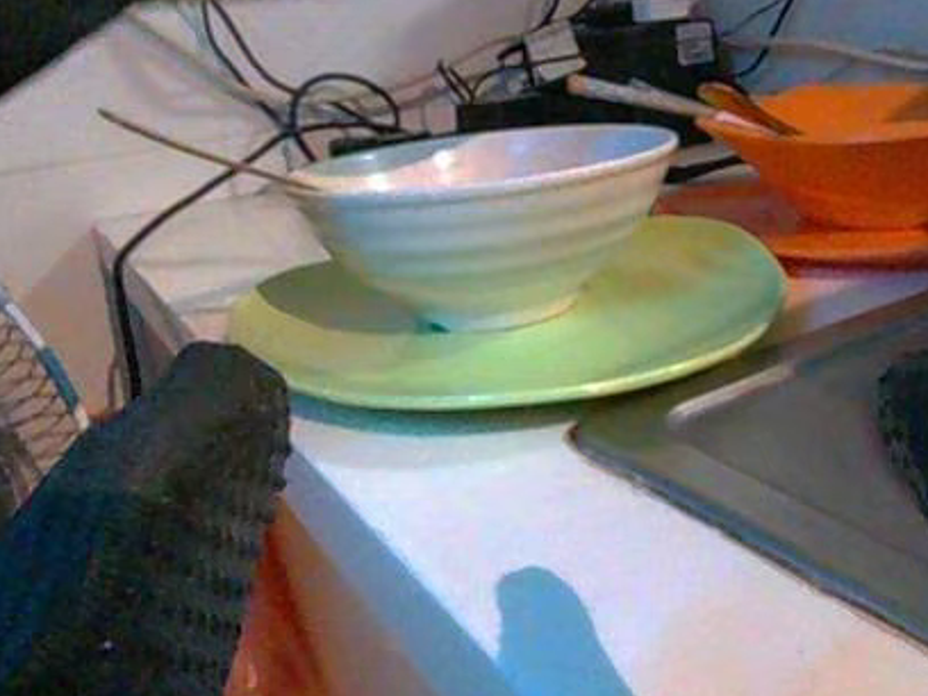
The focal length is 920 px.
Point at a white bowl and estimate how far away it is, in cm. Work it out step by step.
Location: (483, 230)
Endpoints: (330, 251), (646, 212)
Apparent size = √((646 − 330)² + (251 − 212)²) = 318 px
True size ≈ 11.5 cm
Distance from the camera = focal length × true size / apparent size = 920 × 11.5 / 318 = 33.3 cm
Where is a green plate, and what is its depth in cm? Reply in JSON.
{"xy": [690, 290], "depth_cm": 36.2}
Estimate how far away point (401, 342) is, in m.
0.351
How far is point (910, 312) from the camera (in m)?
0.339
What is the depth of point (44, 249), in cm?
74.7
